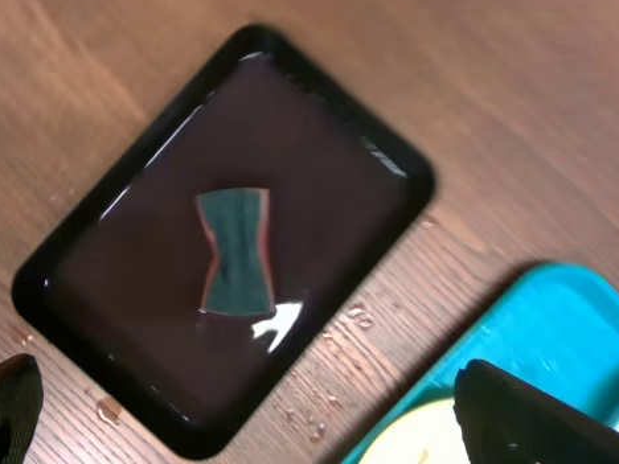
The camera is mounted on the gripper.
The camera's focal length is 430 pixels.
1. Advance the TCP 10cm along its approach direction: would it remain short of the turquoise tray at pixel <561, 332>? True or false?
true
2. Operator check: the small black rectangular tray at pixel <87, 337> left or right of TCP?
left
3. Please report the left/right offset of the turquoise tray at pixel <561, 332> from the gripper. Answer in centimeters. A rough figure will do.
right: 25cm
4. How far should the end effector advance along its axis to be level with the small black rectangular tray at pixel <87, 337> in centimeters? A rough figure will do.
around 18cm
